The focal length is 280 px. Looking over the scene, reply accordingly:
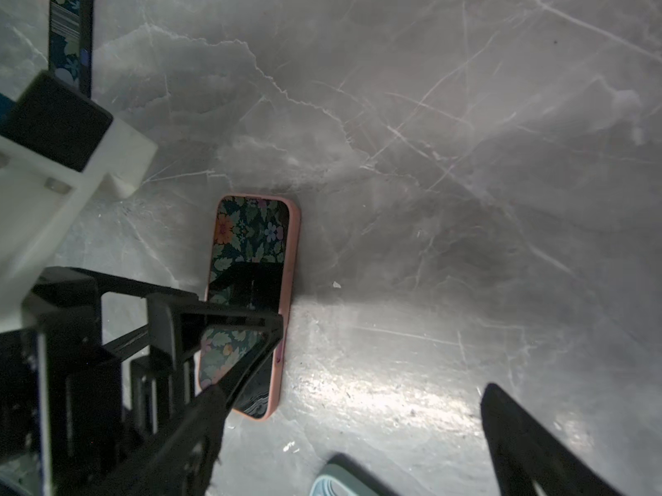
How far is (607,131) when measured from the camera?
0.126 meters

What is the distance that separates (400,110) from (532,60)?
2.85 inches

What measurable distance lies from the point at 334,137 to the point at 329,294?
10.2 centimetres

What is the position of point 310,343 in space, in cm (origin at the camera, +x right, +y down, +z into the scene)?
(-1.3, 6.2, 19.7)

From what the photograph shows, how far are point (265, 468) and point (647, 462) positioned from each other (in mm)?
220

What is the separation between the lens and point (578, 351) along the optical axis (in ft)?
0.424

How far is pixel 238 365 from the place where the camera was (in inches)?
5.77

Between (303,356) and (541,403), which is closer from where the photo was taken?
(541,403)

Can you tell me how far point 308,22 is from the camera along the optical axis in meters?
0.205

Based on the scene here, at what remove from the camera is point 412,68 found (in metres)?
0.169

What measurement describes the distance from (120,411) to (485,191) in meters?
0.190

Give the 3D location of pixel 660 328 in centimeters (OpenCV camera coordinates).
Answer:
(14.9, 3.4, 11.6)

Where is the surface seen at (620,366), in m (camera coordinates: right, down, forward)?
(0.135, 0.052, 0.122)

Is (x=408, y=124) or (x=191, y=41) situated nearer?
(x=408, y=124)

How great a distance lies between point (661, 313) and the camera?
116 millimetres

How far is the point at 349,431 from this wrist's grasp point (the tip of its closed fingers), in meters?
0.107

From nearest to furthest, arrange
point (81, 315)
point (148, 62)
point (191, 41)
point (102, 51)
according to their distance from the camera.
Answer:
1. point (81, 315)
2. point (191, 41)
3. point (148, 62)
4. point (102, 51)

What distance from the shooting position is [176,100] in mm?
268

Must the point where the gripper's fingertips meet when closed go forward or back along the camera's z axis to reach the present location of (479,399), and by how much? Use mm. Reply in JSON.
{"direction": "forward", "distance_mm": 53}

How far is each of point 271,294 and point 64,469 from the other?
11.9 cm

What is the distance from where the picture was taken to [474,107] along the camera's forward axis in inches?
6.01

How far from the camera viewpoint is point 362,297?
0.180 meters

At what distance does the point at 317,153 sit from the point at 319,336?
0.120m

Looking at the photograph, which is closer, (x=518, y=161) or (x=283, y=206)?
(x=518, y=161)

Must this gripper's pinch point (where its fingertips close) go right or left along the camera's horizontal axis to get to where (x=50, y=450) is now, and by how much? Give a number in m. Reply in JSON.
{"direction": "left", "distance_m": 0.094}

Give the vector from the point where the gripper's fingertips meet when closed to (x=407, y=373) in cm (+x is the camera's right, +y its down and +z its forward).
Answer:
(4.2, 2.2, 7.1)

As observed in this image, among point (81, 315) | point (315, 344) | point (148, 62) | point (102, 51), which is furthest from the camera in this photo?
point (102, 51)
